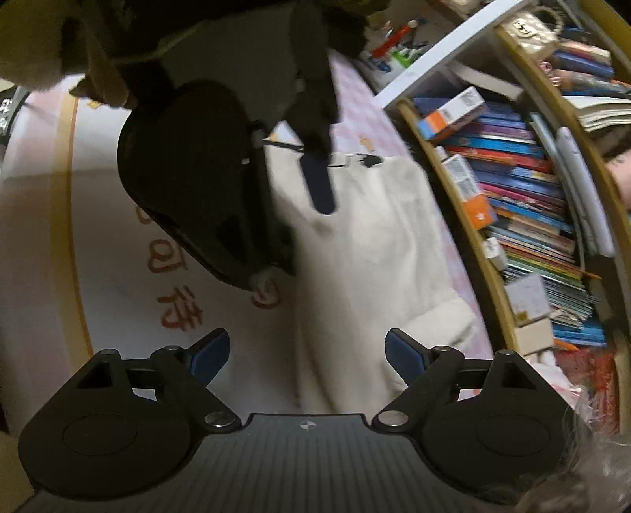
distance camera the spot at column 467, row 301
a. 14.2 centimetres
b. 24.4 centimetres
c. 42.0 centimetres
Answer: c
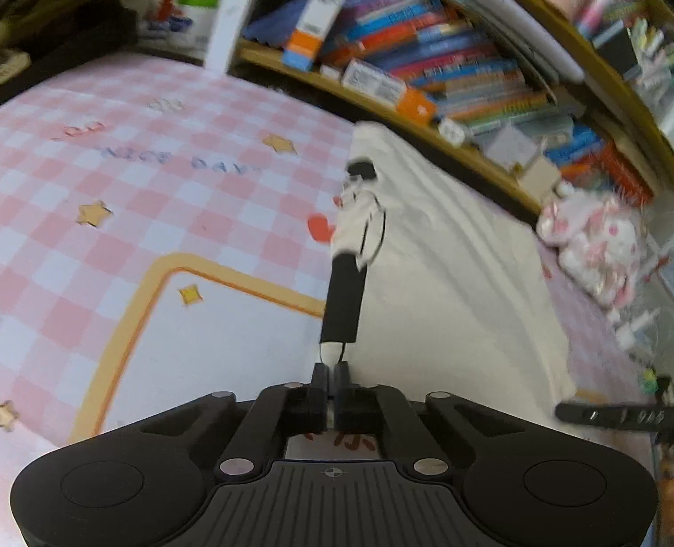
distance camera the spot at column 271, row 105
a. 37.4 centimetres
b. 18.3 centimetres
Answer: a
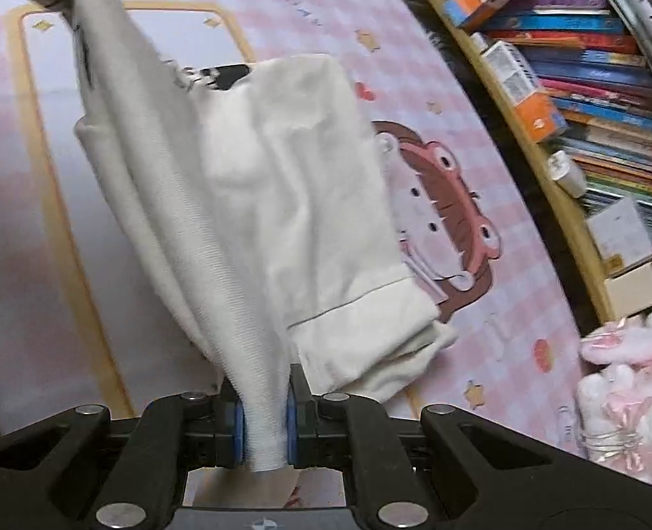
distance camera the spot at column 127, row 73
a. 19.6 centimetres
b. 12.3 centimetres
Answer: b
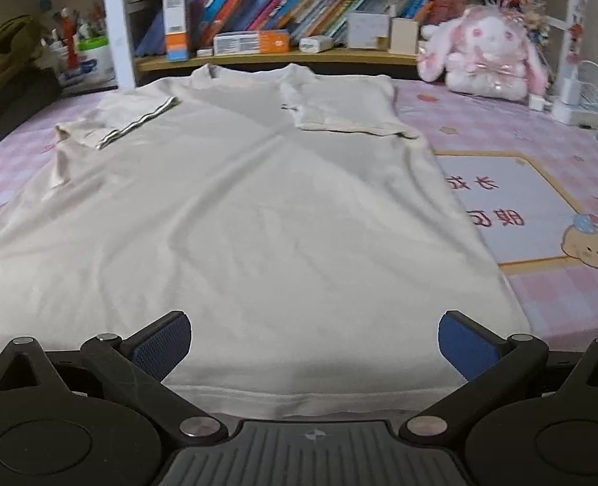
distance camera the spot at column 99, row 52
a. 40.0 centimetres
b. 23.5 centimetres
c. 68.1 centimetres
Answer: c
